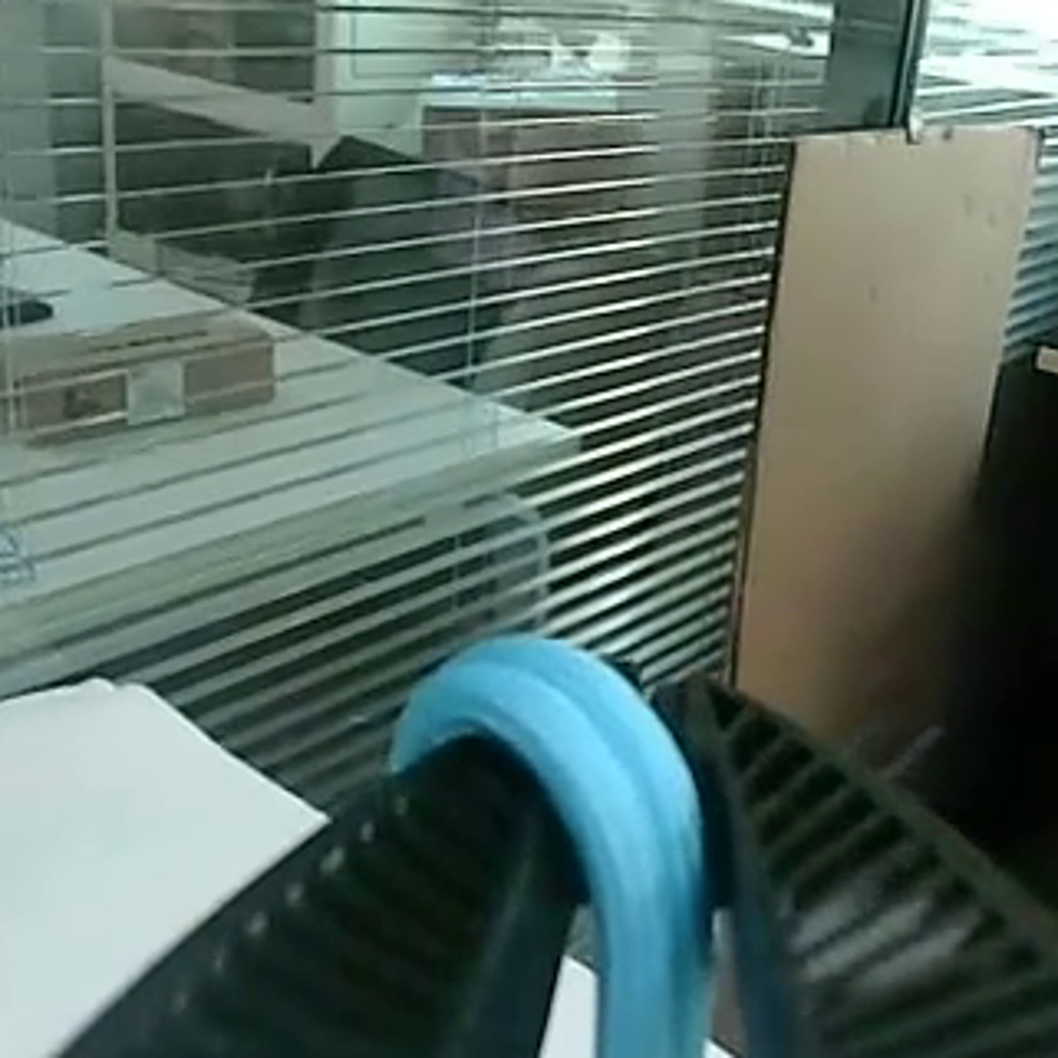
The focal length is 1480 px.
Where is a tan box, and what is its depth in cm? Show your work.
Position in the image: (47, 383)
Opposite edges: (118, 330), (130, 425)
Size in the image = √((130 − 118)² + (425 − 330)²) = 96 px
Physical size ≈ 5.2 cm
Distance from the camera = focal length × physical size / size in the image = 1480 × 5.2 / 96 = 80.2 cm
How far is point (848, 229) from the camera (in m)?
1.36
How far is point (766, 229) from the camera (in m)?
1.27
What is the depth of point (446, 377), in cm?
100.9
